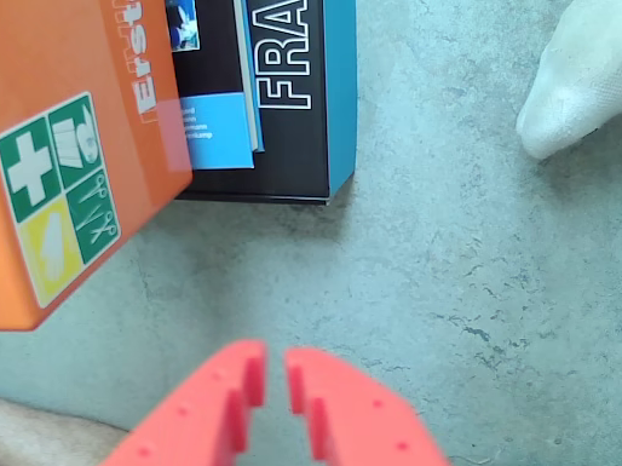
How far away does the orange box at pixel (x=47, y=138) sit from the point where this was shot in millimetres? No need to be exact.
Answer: 153
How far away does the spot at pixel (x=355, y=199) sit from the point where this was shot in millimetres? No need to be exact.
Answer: 276
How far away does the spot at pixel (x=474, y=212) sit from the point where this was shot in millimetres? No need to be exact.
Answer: 264
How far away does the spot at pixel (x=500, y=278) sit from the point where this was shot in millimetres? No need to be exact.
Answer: 274
